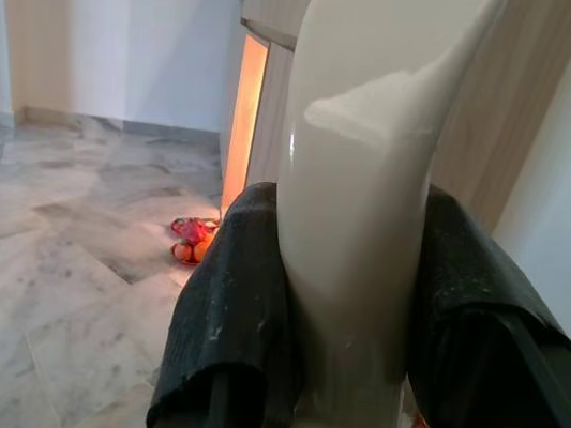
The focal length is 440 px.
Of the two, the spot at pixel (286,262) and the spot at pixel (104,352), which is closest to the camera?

spot at pixel (286,262)

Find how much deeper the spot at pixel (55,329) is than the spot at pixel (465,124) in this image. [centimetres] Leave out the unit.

34.5

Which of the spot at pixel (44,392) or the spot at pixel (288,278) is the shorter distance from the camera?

spot at pixel (288,278)

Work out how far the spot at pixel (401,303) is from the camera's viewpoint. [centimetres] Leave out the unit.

6.3

